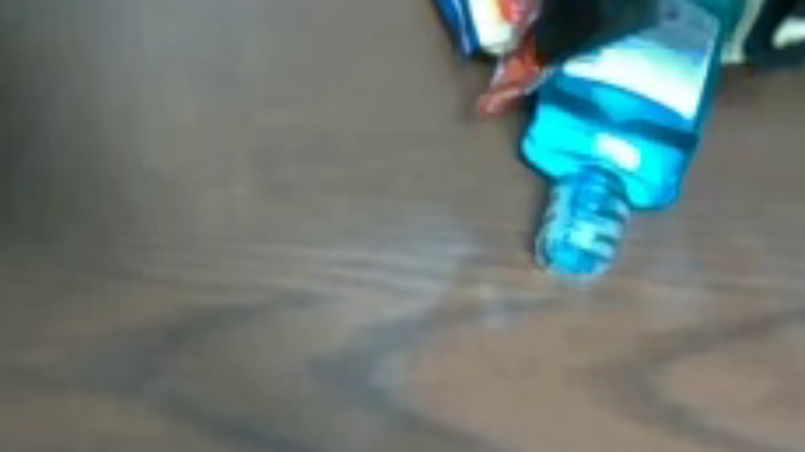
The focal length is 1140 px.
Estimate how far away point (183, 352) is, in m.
0.454
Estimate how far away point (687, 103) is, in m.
0.482
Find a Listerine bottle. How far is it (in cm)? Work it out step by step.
Location: (610, 141)
Endpoints: (542, 88), (698, 141)
Size in pixels = √((698 − 542)² + (141 − 88)²) = 165 px
Actual size ≈ 6.9 cm
Distance from the camera = focal length × actual size ÷ size in pixels = 1140 × 6.9 ÷ 165 = 47.7 cm
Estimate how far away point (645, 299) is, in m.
0.474
